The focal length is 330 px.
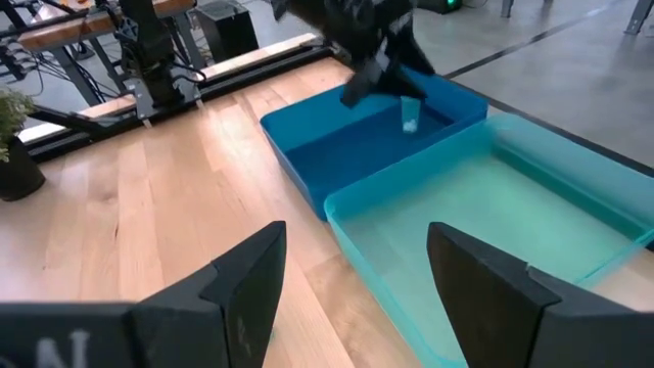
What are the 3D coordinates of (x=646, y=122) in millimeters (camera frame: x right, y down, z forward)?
(1766, -328, 1794)

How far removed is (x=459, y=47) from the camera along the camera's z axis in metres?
2.865

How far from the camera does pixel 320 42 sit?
0.803 meters

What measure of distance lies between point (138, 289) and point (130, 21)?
1.460 feet

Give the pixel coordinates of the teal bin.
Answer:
(491, 221)

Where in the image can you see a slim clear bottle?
(410, 112)

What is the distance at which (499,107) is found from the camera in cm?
210.4

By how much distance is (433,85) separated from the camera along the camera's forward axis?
1.572ft

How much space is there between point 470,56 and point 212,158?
2.754 metres

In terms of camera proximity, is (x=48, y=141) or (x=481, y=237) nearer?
(x=481, y=237)

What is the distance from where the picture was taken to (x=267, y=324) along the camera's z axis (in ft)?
0.282

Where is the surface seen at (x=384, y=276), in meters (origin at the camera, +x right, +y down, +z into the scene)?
(0.060, 0.096, 0.333)

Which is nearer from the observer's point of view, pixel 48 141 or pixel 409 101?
pixel 409 101

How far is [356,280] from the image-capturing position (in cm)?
33.4

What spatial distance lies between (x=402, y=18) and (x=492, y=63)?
2.591 meters

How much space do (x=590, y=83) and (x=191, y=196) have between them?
8.733 ft

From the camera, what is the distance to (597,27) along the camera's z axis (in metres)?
2.736

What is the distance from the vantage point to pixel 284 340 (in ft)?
0.984

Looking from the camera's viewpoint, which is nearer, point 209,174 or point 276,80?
point 209,174
